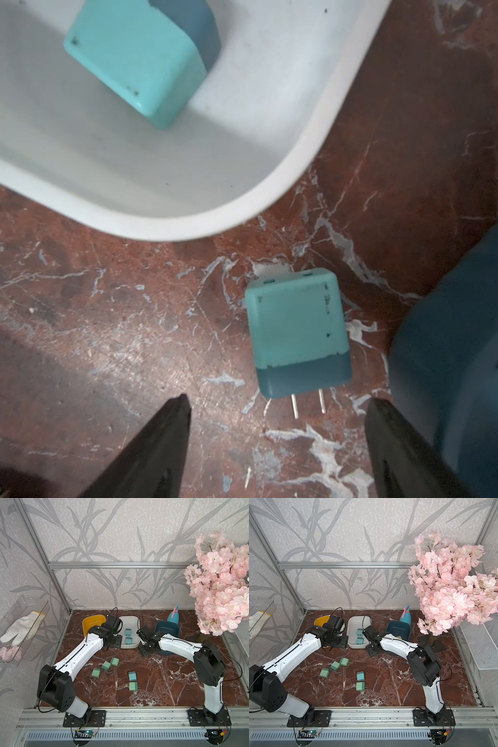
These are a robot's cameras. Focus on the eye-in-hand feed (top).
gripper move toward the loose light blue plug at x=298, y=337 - right: 0.9 cm, then up: 0.6 cm, then forward: 2.7 cm
